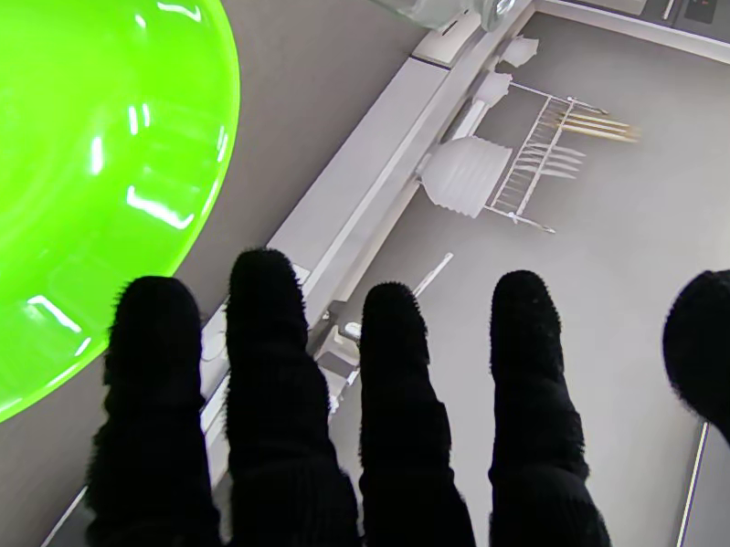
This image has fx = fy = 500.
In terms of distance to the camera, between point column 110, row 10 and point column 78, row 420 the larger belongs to point column 78, row 420.
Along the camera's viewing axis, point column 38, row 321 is 8.4 in out.
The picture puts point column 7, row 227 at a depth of 8.1 in.
